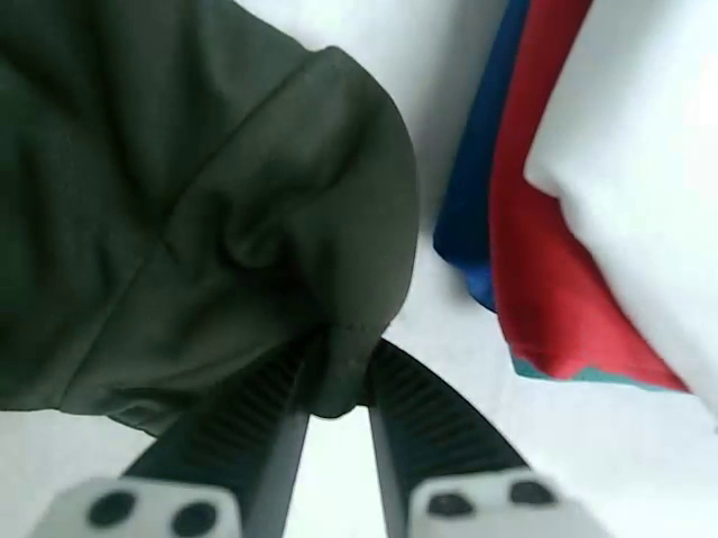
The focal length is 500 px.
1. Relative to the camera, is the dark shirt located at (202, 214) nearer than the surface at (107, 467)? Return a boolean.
True
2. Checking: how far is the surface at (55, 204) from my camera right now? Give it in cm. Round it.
13 cm
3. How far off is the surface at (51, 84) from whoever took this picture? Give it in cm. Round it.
13 cm
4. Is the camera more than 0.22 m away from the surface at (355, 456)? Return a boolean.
False
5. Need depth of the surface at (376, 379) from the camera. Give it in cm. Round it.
12 cm
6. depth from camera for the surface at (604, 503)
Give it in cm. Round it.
17 cm
